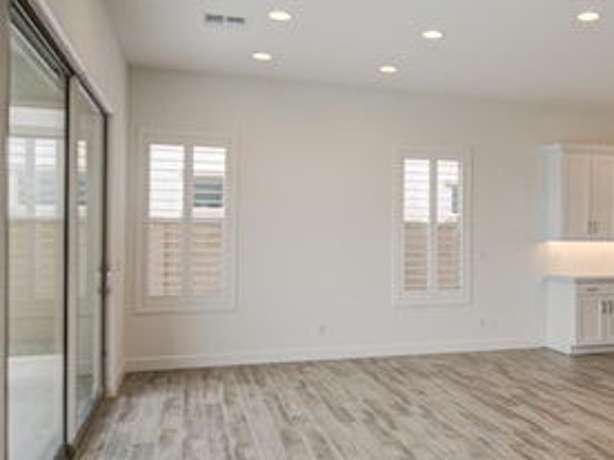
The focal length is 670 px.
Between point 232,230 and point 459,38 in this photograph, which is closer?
point 459,38

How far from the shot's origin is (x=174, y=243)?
7011 millimetres

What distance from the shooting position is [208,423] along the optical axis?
16.9 feet

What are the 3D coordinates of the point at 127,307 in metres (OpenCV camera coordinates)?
(-1.65, 0.72, 6.92)

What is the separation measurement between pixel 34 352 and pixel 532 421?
335 centimetres

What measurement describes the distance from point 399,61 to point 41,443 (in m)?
4.09

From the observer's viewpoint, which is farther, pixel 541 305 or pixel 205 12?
pixel 541 305

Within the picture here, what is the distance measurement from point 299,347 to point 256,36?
3.35 meters

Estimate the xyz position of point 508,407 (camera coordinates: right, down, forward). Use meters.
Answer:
(1.63, 1.42, 5.25)

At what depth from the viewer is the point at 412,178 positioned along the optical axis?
7.51 metres

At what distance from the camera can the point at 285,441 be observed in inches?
183

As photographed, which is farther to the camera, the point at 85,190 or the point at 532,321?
the point at 532,321

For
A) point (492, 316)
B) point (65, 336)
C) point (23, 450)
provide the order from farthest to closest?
1. point (492, 316)
2. point (65, 336)
3. point (23, 450)

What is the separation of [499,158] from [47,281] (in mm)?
5424

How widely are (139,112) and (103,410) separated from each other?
2890 millimetres

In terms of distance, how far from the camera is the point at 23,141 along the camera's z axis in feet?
10.6

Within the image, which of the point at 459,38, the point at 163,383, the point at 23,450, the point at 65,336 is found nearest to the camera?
the point at 23,450

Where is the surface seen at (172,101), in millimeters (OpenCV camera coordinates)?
(-1299, -1323, 7004)

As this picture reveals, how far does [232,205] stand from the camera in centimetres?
711

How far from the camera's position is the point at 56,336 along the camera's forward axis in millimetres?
4213

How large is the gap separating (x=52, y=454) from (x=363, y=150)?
4385 mm

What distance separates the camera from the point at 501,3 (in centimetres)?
431

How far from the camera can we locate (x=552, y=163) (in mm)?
7682
